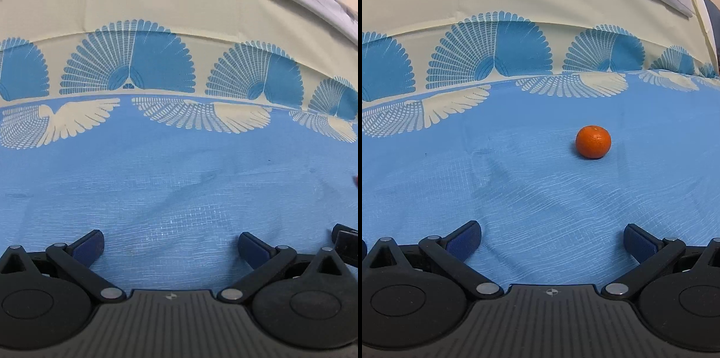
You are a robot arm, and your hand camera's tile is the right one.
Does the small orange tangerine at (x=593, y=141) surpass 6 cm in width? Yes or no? no
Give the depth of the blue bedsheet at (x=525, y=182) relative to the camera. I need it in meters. 0.186
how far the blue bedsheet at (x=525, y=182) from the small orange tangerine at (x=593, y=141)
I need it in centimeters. 7.7
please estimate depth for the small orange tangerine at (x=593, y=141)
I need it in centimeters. 20.9
